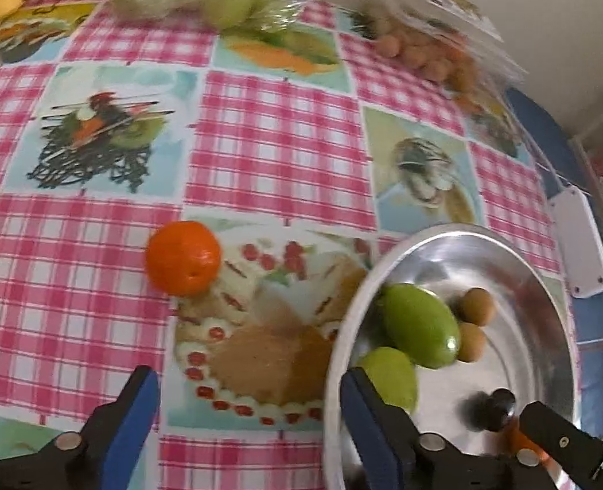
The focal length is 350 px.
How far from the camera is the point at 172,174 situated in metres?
0.195

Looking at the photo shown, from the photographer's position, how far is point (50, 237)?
0.156 m

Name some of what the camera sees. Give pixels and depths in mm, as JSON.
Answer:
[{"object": "loose tangerine", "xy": [184, 257], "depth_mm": 147}, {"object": "steel bowl", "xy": [517, 314], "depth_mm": 237}]

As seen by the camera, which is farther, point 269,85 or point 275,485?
point 269,85

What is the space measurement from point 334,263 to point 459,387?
11.9cm

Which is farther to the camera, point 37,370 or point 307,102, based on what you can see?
point 307,102

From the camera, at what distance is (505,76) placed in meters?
0.301

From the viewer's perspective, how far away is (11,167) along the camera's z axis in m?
0.162

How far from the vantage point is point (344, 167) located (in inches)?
9.42

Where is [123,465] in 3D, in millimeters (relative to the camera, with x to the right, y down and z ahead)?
(-42, 54, 66)

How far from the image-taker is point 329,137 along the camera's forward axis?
24.5cm

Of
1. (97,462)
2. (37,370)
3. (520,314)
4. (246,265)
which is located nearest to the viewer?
(97,462)

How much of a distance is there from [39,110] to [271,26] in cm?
19.5

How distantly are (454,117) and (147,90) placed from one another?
27.9 cm

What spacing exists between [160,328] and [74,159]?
0.390 feet

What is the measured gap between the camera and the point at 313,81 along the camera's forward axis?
266 millimetres

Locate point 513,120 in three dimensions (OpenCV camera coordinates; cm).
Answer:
(27.3, -16.0, 37.0)

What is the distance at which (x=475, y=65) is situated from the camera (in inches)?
13.32
